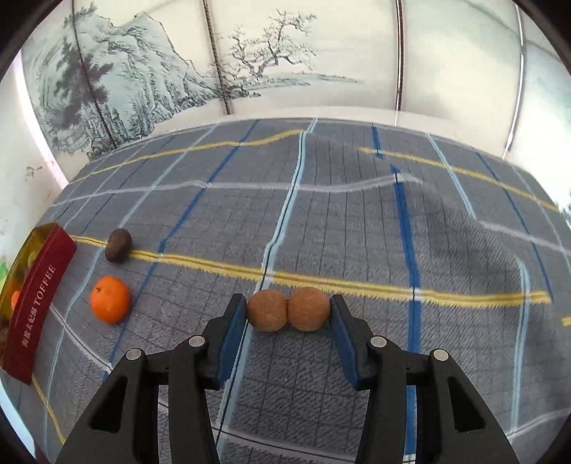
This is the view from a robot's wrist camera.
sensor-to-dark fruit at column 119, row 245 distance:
16.6 cm
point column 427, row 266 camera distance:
14.0 cm
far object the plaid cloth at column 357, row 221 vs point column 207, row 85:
Point column 207, row 85
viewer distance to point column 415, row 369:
6.2 cm
